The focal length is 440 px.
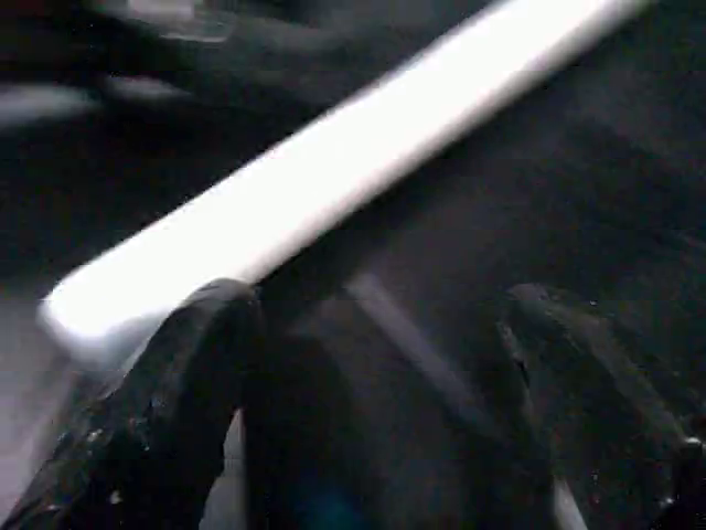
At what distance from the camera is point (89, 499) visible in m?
0.045

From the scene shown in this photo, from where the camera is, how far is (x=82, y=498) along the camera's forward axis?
1.77 inches

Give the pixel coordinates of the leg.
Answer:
(332, 188)
